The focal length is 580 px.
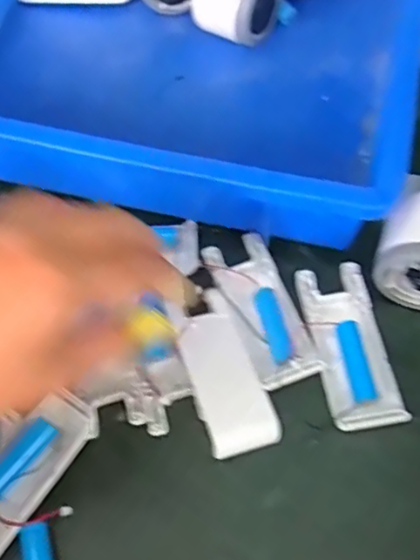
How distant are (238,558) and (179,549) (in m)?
0.032

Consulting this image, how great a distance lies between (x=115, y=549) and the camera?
316 mm

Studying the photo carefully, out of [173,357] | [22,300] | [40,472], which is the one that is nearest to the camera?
[22,300]

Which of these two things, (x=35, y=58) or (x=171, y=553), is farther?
(x=35, y=58)

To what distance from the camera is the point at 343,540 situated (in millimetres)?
312

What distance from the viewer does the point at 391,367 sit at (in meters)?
0.344

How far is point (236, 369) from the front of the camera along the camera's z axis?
34.3cm

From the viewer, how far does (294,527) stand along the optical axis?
1.037 ft

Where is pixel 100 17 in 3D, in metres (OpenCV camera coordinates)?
(-0.096, -0.230, 0.516)

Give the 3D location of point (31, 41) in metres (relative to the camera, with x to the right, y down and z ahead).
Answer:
(-0.152, -0.204, 0.502)

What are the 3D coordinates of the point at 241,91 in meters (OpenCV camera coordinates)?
(0.026, -0.152, 0.473)

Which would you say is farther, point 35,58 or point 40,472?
point 35,58

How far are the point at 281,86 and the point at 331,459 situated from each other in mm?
293

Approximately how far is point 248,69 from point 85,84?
135 mm

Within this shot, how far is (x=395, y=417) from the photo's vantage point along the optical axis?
1.077ft

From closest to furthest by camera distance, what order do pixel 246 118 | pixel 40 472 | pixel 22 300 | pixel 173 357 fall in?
pixel 22 300
pixel 40 472
pixel 173 357
pixel 246 118

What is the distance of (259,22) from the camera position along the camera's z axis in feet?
1.549

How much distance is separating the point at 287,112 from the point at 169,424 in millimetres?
259

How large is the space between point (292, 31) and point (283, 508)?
1.245 ft

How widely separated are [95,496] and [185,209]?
197 millimetres

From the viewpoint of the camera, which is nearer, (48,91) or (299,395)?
(299,395)

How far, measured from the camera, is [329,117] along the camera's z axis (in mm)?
451

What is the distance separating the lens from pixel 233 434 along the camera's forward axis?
32.9cm
